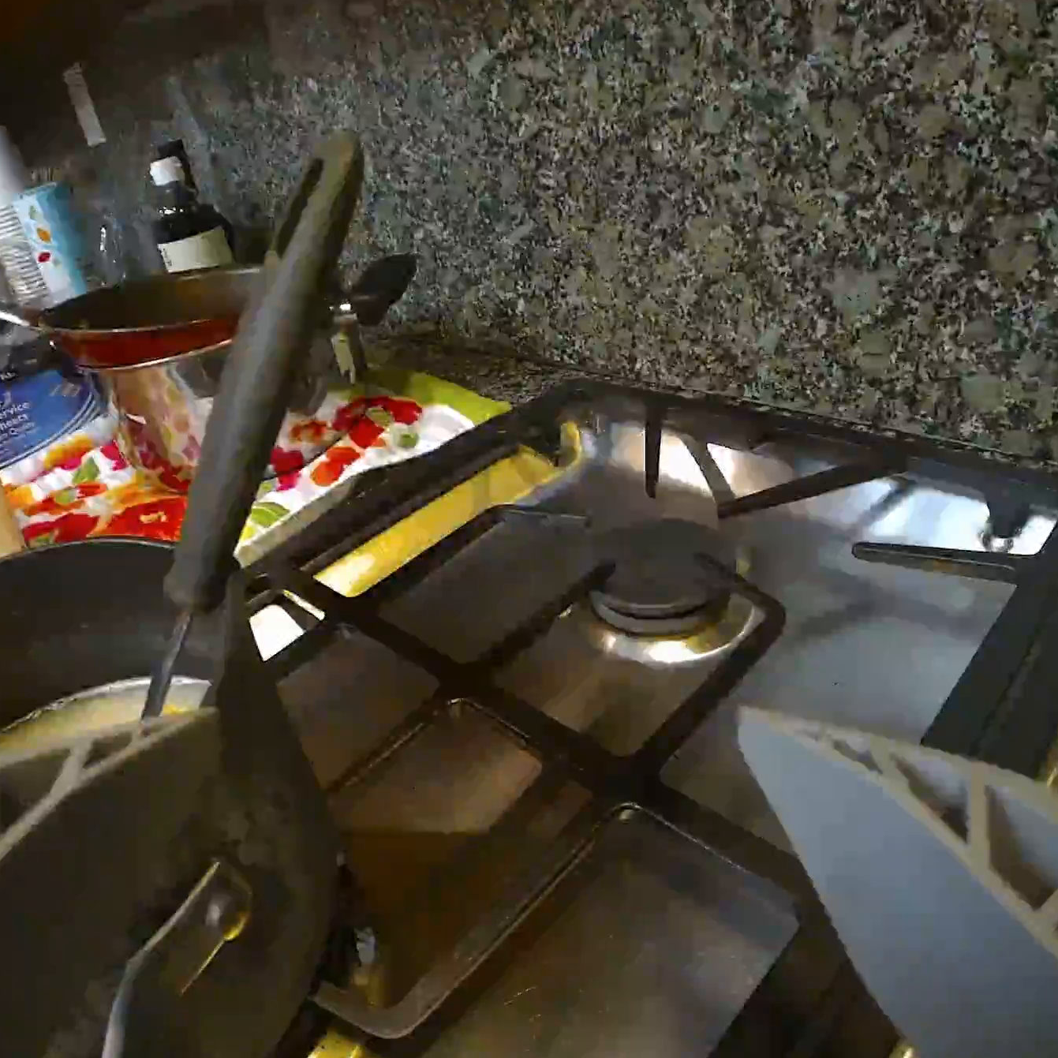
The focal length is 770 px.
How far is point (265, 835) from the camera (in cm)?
17.2
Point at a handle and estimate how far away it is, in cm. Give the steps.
Location: (284, 312)
Edges: (179, 607), (347, 131)
Size in pixels = √((347 - 179)² + (607 - 131)²) = 505 px
True size ≈ 12.4 cm
Depth = focal length × true size / size in pixels = 770 × 12.4 / 505 = 18.9 cm
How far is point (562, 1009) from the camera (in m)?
0.20
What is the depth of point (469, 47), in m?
0.51
